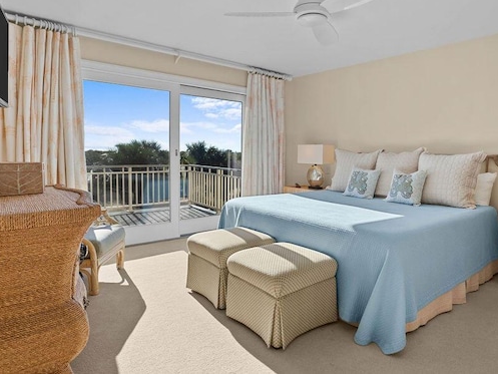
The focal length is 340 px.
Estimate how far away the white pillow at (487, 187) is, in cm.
325.6
